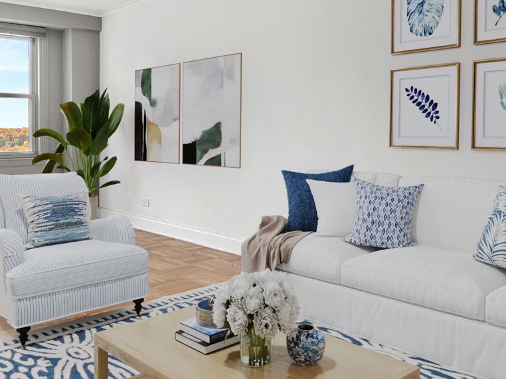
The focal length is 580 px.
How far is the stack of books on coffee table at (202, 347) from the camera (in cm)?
221.5
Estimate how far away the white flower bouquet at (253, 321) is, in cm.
201.4
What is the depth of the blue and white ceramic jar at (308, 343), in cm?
204.1
